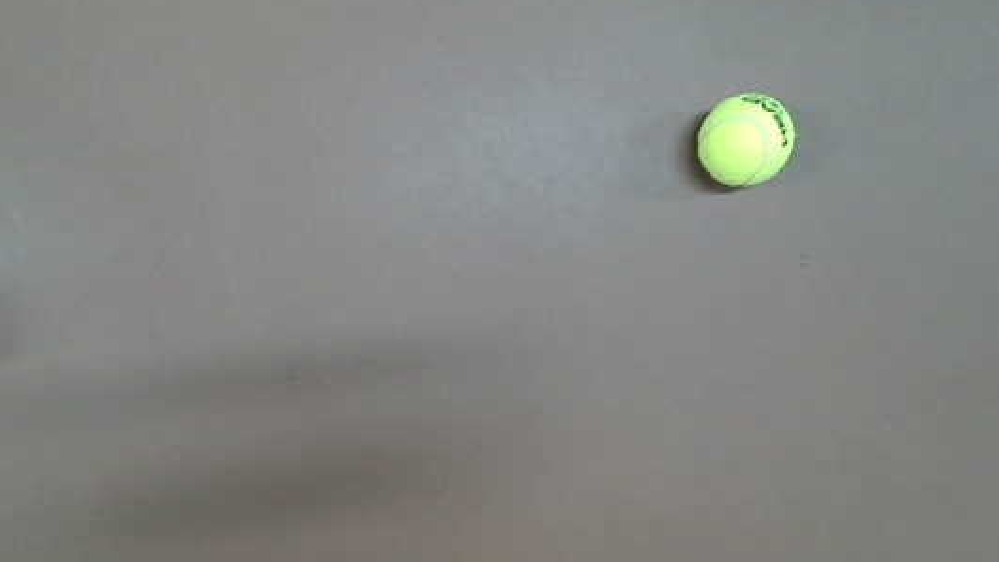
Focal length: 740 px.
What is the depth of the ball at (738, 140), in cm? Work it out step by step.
Actual size ~ 6.4 cm
Edge pixels: (699, 140), (793, 140)
Size in the image = 793 - 699 = 94 px
Distance from the camera = focal length * actual size / size in the image = 740 * 6.4 / 94 = 50.4 cm
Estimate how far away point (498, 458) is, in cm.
62.7
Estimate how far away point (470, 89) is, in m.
0.572
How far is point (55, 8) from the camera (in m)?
0.565
